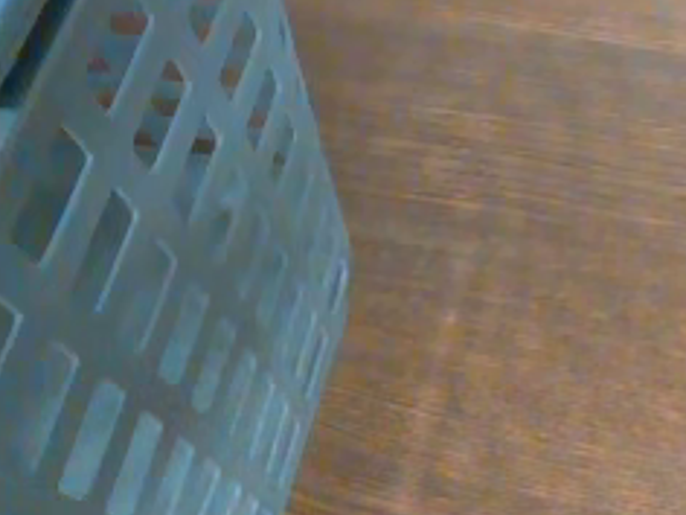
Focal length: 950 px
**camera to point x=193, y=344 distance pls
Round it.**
approximately 11 in

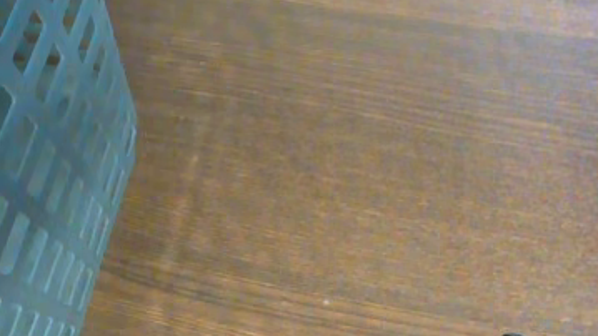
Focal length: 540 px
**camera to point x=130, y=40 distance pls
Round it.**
approximately 19 in

